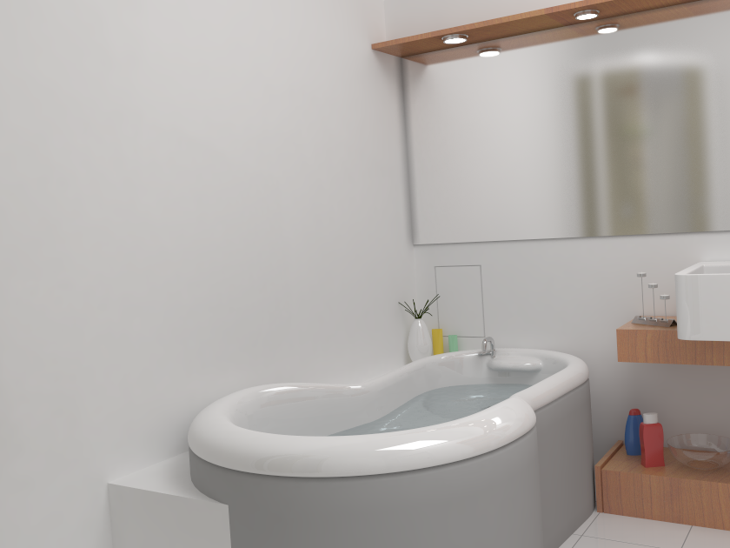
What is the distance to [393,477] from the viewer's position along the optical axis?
71.0 inches

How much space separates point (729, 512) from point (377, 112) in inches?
83.2

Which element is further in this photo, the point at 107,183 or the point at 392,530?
the point at 107,183

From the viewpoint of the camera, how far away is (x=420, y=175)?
3.62m

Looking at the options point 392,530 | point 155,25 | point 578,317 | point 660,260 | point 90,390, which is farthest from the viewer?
point 578,317

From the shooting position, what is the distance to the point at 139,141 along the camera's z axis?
2.29 metres

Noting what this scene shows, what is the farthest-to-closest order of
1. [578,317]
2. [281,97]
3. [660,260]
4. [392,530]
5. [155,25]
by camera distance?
[578,317] > [660,260] > [281,97] > [155,25] > [392,530]

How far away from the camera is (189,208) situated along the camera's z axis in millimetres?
2458

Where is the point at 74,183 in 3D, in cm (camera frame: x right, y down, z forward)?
(-79, -24, 210)

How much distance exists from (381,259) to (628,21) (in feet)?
4.66

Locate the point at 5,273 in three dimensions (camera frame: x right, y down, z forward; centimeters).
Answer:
(-89, 0, 193)

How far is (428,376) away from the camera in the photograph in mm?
3264

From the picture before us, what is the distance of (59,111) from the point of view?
2066 millimetres

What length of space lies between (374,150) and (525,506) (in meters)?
1.84

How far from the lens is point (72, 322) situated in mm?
2092

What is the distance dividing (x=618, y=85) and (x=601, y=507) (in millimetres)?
1668

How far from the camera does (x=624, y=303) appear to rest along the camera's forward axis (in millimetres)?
3175

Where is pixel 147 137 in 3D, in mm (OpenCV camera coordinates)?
(-652, -408, 2317)

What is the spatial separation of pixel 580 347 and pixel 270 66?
1.73 m

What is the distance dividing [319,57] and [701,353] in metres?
1.82

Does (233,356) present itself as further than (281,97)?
No

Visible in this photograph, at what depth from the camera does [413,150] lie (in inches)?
143
